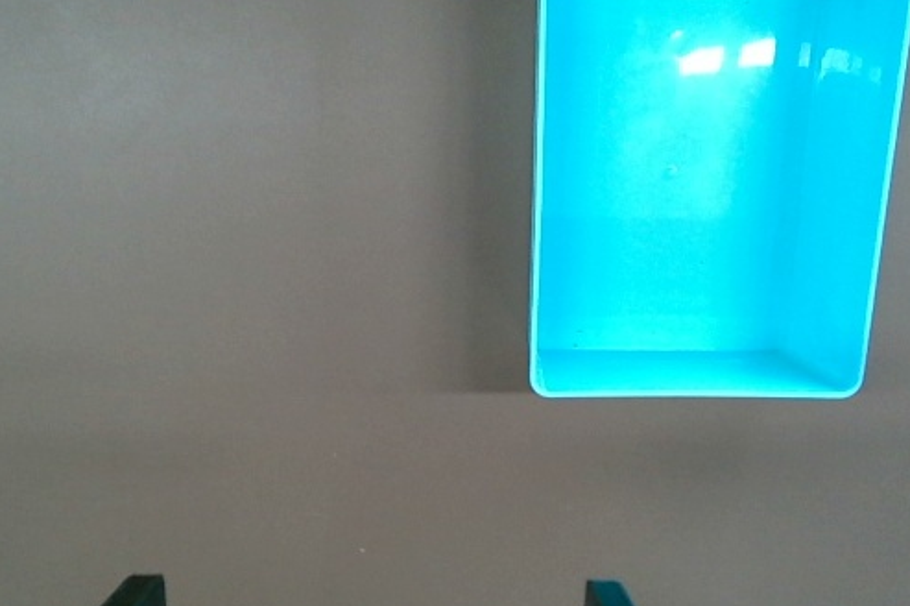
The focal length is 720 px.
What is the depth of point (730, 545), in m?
0.653
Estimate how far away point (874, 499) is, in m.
0.640
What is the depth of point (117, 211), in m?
0.601
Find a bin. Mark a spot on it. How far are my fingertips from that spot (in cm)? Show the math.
Where the fingertips would meet: at (381, 597), depth ≈ 16.4 cm
Bin: at (702, 150), depth ≈ 57.7 cm
Ahead = object depth − fingertip depth = 57.7 − 16.4 = 41.3 cm
Right of the fingertips ≈ 23.3 cm
Down from the fingertips ≈ -21.1 cm
Straight-line distance = √(ahead² + right² + down²) = √(41.3² + 23.3² + (-21.1)²) = 51.9 cm
